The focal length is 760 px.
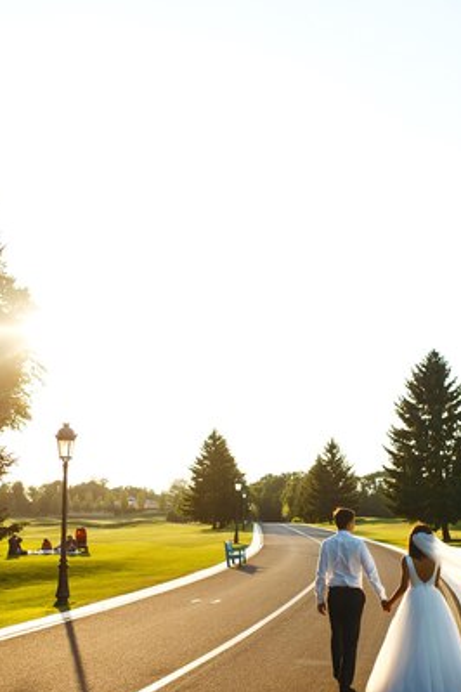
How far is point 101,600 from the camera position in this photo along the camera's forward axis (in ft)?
62.3

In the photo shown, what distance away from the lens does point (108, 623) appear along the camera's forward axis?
47.8ft

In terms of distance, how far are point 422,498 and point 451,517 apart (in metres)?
2.49

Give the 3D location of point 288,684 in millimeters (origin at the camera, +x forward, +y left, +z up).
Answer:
(8843, -694, -4063)

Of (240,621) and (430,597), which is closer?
(430,597)

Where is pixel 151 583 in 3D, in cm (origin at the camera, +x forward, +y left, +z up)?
(2362, 249, -748)

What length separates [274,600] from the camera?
18210mm

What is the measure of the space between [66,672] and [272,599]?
31.9 ft

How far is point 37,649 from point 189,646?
2.32 m

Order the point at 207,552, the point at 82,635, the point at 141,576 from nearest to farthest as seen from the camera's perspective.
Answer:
1. the point at 82,635
2. the point at 141,576
3. the point at 207,552

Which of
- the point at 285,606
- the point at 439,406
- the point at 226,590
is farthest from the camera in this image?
the point at 439,406

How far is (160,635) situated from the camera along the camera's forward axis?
12702 mm

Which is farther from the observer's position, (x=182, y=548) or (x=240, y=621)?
(x=182, y=548)

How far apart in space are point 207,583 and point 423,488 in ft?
115

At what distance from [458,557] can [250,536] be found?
5472 cm

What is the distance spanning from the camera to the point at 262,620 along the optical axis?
1468 cm

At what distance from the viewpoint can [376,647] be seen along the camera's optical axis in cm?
1164

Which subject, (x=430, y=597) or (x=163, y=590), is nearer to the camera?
(x=430, y=597)

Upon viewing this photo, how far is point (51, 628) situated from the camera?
1388cm

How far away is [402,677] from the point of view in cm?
766

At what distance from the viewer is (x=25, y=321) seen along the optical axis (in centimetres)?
2202

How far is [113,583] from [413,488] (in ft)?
118

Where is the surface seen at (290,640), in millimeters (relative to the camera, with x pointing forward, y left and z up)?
(12157, -978, -4845)
